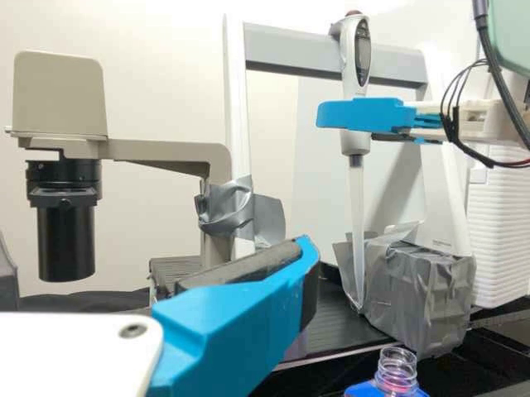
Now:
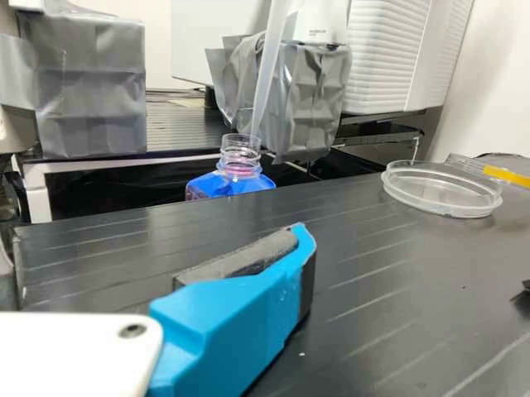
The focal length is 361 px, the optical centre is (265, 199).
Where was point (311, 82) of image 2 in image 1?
[444, 287]
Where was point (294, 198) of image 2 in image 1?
out of view
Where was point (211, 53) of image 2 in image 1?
[337, 246]
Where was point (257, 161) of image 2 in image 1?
[415, 379]
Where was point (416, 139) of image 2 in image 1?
out of view
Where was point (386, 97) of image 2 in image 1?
[512, 287]
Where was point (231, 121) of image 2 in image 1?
[359, 307]
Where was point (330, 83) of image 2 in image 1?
[459, 285]
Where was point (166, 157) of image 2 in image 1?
[317, 357]
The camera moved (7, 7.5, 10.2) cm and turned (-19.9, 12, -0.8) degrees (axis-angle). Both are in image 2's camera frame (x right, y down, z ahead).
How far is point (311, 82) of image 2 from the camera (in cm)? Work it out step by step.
Same point in image 1: (444, 287)
Lens distortion: small
Without the rotation = (444, 287) rotated by (19.9, -12, 0.8) degrees = (354, 159)
Shift in y = 159 − 82 = 77 px
Pixels from centre = 159 − 199 = -40 px
Depth = (focal length × move down − pixels from centre × move ahead) / shift = (361 × 7.5 − (-40) × 10.2) / 77 = (2707.5 − (-408)) / 77 = 3115.5 / 77 = 40.5 cm
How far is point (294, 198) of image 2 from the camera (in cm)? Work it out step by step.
Same point in image 1: out of view, so can't triangulate
Depth by eye ≈ 29.0 cm
